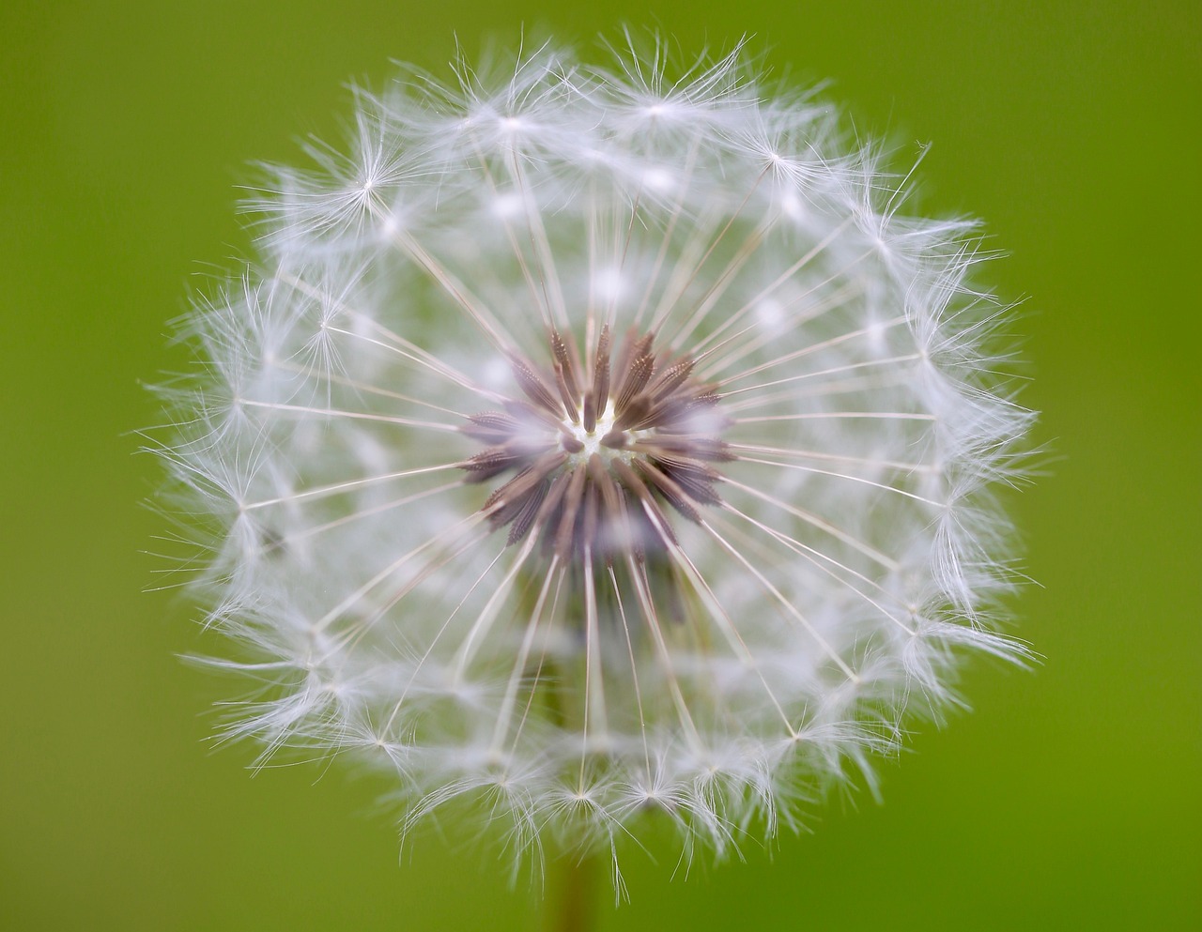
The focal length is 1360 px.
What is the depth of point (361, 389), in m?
0.07
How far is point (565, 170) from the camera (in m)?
0.07
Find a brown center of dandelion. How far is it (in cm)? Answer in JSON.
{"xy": [601, 450], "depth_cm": 6.7}
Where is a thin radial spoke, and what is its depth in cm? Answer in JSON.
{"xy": [592, 666], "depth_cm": 6.6}
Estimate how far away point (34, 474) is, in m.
0.09
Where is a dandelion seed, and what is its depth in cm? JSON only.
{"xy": [599, 450], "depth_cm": 6.7}
